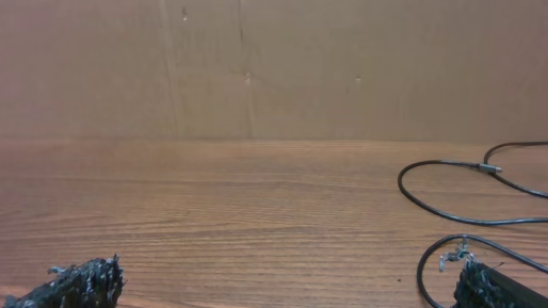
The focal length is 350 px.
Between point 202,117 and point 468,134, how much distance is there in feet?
1.570

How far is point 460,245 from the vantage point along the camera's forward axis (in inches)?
13.98

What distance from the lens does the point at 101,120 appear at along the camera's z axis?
707mm

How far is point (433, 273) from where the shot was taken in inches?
12.83

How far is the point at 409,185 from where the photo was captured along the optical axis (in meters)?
0.468

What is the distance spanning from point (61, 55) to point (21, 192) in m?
0.274

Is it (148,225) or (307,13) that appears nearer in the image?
(148,225)

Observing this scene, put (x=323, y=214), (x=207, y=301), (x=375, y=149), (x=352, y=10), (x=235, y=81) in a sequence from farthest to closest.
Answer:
(x=235, y=81)
(x=375, y=149)
(x=352, y=10)
(x=323, y=214)
(x=207, y=301)

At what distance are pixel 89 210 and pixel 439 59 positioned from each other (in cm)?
56.4

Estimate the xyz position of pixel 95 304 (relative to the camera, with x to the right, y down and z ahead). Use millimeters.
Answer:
(-43, 36, 85)

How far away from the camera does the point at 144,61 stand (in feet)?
2.086

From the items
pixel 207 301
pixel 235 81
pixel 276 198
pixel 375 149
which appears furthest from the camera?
pixel 235 81

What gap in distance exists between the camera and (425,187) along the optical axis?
0.462 metres

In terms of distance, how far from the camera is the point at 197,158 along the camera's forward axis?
602 millimetres

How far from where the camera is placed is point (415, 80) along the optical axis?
556 millimetres

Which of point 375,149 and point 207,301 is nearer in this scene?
point 207,301

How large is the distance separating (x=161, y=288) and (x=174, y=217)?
11.6cm

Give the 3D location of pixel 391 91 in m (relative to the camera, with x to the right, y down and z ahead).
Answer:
(0.199, -0.106, 0.571)

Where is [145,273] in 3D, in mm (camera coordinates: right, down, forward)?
(-131, 122, 360)

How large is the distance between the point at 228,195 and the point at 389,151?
0.276 meters

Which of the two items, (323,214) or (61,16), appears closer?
(323,214)

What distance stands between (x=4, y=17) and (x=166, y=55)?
0.315 m

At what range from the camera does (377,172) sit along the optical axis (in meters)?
0.508
